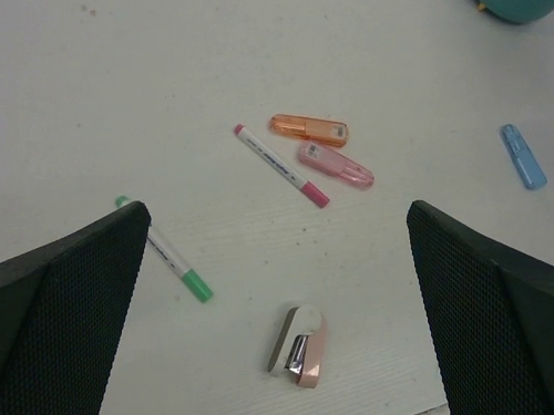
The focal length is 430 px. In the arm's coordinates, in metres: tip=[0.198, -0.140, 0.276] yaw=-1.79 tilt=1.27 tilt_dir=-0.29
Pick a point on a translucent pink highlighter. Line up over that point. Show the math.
Translucent pink highlighter: at (336, 166)
Going straight down, the gripper lands at: (215, 307)
Error right in the image ~ 0.113 m
Error up in the image ~ 0.142 m
Image right, in the arm's axes = (cos(yaw), sin(yaw)) = (cos(-1.79), sin(-1.79)) = (-0.217, -0.976)
Image up, in the arm's axes = (-sin(yaw), cos(yaw)) = (0.976, -0.217)
Move = error right * image right + error up * image up = 0.113 * (-0.217, -0.976) + 0.142 * (0.976, -0.217) = (0.114, -0.141) m
Target = tip + move = (0.198, -0.140) + (0.114, -0.141) = (0.312, -0.281) m
Length of the move = sqrt(0.114**2 + (-0.141)**2) = 0.181 m
Lined up already (within 0.02 m)? 0.181 >= 0.02, so no
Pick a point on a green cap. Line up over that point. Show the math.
Green cap: at (197, 286)
Going straight down, the gripper lands at: (215, 307)
Error right in the image ~ -0.017 m
Error up in the image ~ 0.017 m
Image right, in the arm's axes = (cos(yaw), sin(yaw)) = (cos(-1.79), sin(-1.79)) = (-0.217, -0.976)
Image up, in the arm's axes = (-sin(yaw), cos(yaw)) = (0.976, -0.217)
Move = error right * image right + error up * image up = -0.017 * (-0.217, -0.976) + 0.017 * (0.976, -0.217) = (0.020, 0.013) m
Target = tip + move = (0.198, -0.140) + (0.020, 0.013) = (0.218, -0.127) m
Length of the move = sqrt(0.020**2 + 0.013**2) = 0.024 m
Lined up already (within 0.02 m)? 0.024 >= 0.02, so no
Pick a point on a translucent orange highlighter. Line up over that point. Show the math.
Translucent orange highlighter: at (308, 128)
Going straight down, the gripper lands at: (215, 307)
Error right in the image ~ 0.083 m
Error up in the image ~ 0.181 m
Image right, in the arm's axes = (cos(yaw), sin(yaw)) = (cos(-1.79), sin(-1.79)) = (-0.217, -0.976)
Image up, in the arm's axes = (-sin(yaw), cos(yaw)) = (0.976, -0.217)
Move = error right * image right + error up * image up = 0.083 * (-0.217, -0.976) + 0.181 * (0.976, -0.217) = (0.159, -0.120) m
Target = tip + move = (0.198, -0.140) + (0.159, -0.120) = (0.357, -0.260) m
Length of the move = sqrt(0.159**2 + (-0.120)**2) = 0.199 m
Lined up already (within 0.02 m)? 0.199 >= 0.02, so no
